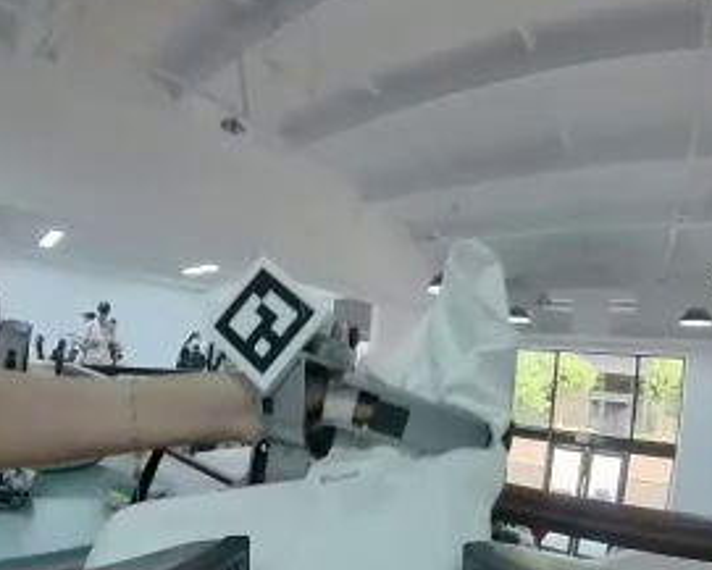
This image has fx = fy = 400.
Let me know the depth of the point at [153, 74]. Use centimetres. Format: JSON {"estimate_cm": 349.4}
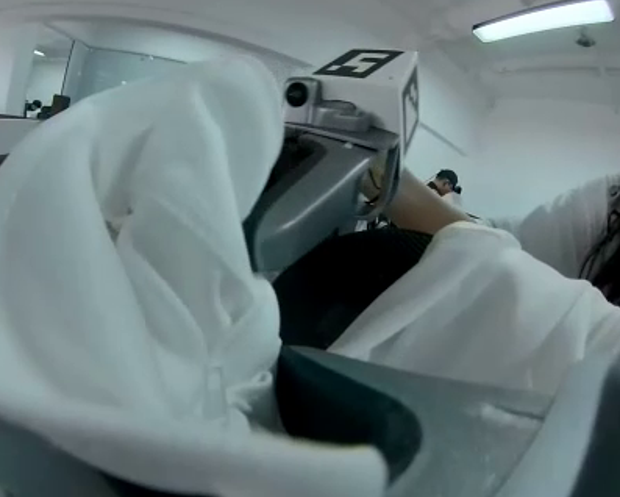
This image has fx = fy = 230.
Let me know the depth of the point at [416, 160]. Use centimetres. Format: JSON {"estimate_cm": 292.3}
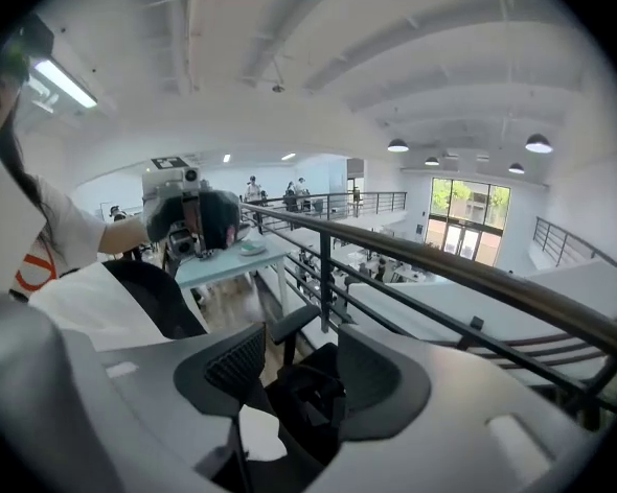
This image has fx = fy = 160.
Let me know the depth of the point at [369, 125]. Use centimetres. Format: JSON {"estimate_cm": 430.2}
